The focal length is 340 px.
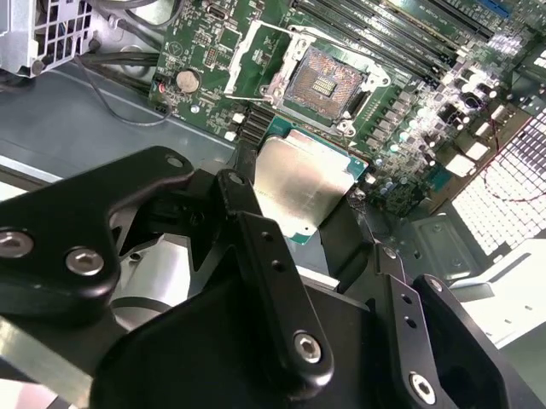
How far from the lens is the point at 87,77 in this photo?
0.977 feet

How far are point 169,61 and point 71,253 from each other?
278 millimetres

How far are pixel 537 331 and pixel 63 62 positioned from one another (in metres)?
0.735

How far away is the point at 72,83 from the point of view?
0.296 m

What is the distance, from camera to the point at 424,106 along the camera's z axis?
12.41 inches

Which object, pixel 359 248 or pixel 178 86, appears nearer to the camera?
pixel 359 248

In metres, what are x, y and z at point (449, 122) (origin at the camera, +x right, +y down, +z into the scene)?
(0.168, -0.077, 0.318)

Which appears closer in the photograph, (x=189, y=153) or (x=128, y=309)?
(x=189, y=153)

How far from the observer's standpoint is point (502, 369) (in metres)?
0.087

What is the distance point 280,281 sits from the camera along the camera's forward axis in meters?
0.076

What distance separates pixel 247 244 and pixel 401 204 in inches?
13.19

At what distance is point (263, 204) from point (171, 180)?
0.207 ft

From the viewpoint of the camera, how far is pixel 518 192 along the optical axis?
27.3 centimetres

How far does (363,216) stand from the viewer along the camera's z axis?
142mm

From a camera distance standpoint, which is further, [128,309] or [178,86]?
[128,309]

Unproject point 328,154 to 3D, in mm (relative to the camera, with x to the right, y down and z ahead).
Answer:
(25, -21, 149)

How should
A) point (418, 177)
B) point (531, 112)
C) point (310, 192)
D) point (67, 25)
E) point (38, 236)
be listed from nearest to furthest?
point (38, 236) < point (310, 192) < point (67, 25) < point (531, 112) < point (418, 177)

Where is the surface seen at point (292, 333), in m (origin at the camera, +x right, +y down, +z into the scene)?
(0.004, 0.025, 0.065)

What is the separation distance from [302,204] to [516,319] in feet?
1.777

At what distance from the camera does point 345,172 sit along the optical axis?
14.8 centimetres

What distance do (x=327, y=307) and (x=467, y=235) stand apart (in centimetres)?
26.7

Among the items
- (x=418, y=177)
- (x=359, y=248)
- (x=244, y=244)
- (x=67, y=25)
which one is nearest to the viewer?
(x=244, y=244)

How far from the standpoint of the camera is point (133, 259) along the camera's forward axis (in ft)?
1.400
